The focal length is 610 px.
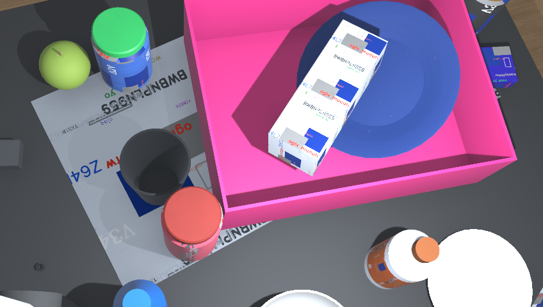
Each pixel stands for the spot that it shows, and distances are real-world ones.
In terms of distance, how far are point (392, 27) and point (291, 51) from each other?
0.538 ft

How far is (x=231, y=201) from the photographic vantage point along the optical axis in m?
0.873

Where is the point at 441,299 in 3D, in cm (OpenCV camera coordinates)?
(24.0, 20.5, 86.2)

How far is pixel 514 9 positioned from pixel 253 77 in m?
1.470

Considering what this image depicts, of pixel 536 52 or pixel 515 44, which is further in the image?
pixel 536 52

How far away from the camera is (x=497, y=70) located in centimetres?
97.2

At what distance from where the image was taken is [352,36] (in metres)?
0.830

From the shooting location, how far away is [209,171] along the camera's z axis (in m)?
0.876

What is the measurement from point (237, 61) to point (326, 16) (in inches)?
6.17

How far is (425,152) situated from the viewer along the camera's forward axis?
0.937 metres

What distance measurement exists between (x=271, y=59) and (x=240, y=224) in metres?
0.267

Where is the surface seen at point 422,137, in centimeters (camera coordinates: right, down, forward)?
(20.7, -2.1, 83.9)

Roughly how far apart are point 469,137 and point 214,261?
0.426 meters

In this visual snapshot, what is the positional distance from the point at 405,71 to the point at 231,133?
267 mm

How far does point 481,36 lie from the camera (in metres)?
1.020

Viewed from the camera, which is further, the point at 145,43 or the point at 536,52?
the point at 536,52

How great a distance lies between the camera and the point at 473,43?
2.872ft

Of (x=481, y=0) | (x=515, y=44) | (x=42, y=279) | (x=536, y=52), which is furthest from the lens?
(x=536, y=52)

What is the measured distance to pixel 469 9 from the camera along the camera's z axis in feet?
2.994

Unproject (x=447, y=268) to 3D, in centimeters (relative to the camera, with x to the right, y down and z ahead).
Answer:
(25.5, 16.6, 88.5)

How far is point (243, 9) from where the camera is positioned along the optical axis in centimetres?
88.1

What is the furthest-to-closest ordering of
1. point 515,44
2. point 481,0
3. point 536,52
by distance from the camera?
point 536,52 → point 515,44 → point 481,0
